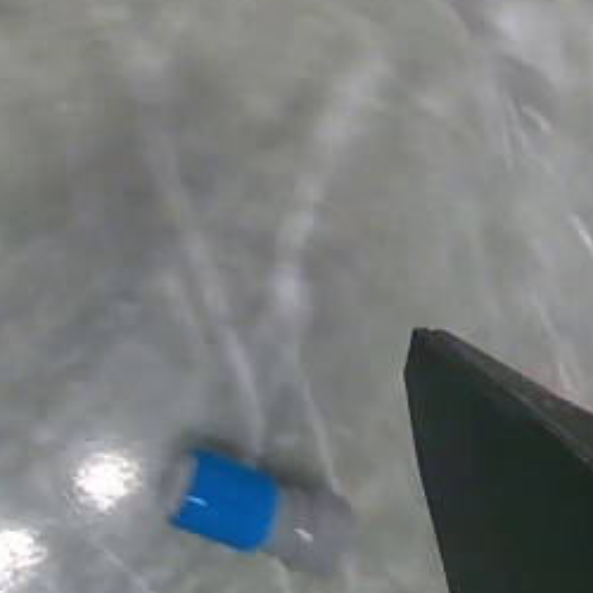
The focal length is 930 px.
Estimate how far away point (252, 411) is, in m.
0.338
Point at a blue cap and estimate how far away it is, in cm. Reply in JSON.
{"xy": [231, 501], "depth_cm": 30.8}
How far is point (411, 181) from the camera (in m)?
0.350
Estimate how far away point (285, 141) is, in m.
0.338
